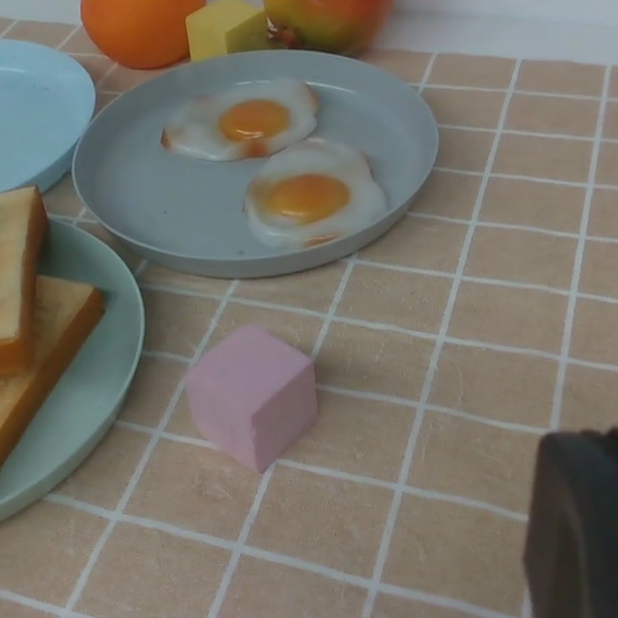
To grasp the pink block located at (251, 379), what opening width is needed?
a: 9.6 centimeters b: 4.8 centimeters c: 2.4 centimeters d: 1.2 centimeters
b: 4.8 centimeters
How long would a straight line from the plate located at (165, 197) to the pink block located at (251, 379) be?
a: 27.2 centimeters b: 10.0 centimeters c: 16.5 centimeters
c: 16.5 centimeters
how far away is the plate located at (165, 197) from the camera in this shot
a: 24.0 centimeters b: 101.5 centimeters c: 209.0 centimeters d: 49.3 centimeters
d: 49.3 centimeters
